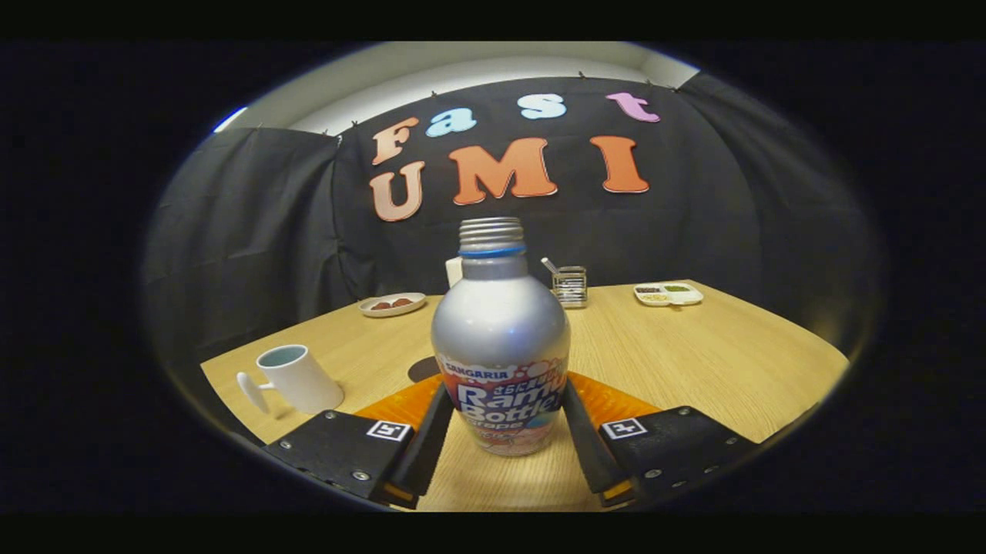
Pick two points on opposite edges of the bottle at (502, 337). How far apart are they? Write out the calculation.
Physical span ~ 6.0 cm
Edges: (431, 337), (569, 337)
Span in pixels = 569 - 431 = 138 px
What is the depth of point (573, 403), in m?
0.10
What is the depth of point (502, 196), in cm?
88.6
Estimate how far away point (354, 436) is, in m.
0.06
